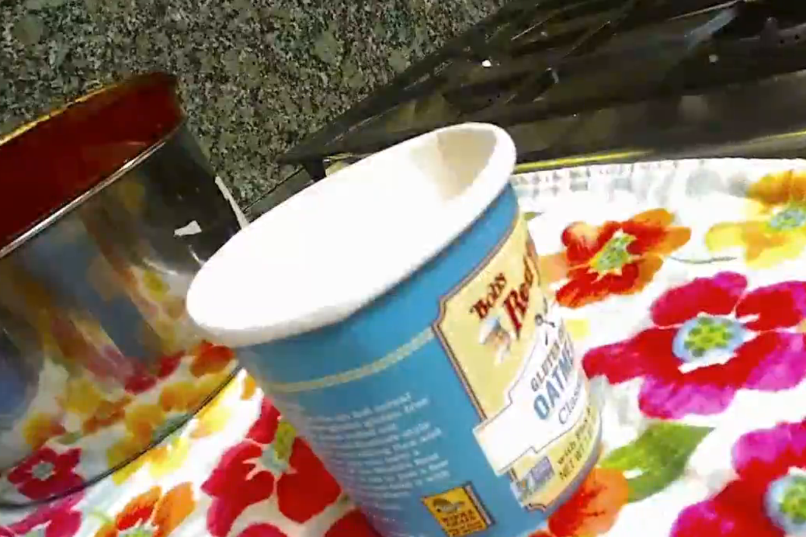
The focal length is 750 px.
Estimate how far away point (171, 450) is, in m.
0.31
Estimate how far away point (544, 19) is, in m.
0.65
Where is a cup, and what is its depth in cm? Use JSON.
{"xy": [383, 307], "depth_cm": 14.6}
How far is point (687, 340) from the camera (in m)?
0.22
